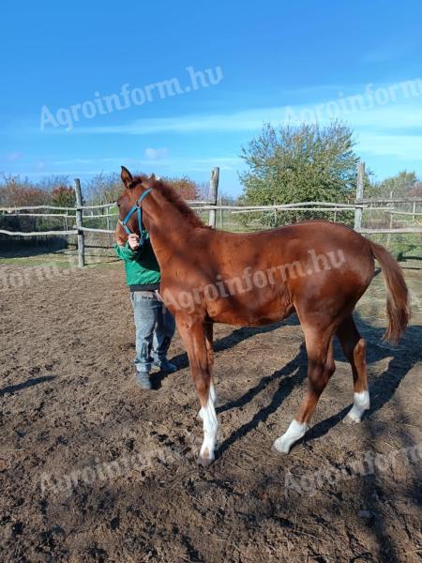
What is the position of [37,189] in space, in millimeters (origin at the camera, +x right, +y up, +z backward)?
(-9086, 4851, -19641)

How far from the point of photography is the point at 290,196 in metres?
15.8

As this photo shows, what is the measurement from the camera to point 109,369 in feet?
13.8

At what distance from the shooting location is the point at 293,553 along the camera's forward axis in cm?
191

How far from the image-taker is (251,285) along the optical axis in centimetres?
279

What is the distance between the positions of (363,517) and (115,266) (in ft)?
32.2

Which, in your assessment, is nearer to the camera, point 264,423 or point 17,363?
point 264,423

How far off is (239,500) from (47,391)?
2.27m

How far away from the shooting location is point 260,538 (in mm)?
2004

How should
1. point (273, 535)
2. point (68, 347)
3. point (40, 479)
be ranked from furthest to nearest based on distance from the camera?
1. point (68, 347)
2. point (40, 479)
3. point (273, 535)

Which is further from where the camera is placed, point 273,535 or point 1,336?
point 1,336

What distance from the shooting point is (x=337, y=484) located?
7.95 ft

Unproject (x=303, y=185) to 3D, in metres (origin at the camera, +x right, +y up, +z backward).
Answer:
(3.86, 4.02, -15.62)

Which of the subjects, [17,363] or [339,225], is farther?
[17,363]

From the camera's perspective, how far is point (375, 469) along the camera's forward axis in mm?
2557

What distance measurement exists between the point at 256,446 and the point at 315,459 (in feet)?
1.42

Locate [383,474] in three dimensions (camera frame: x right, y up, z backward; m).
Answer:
(1.16, -1.29, -2.51)

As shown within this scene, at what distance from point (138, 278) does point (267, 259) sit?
1.48 metres

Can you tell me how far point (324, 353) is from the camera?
2750 millimetres

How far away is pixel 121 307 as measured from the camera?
6.75m

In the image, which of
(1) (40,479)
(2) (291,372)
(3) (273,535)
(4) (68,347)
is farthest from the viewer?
(4) (68,347)

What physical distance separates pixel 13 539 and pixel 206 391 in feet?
4.67

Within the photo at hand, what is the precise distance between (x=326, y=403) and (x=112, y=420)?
193cm
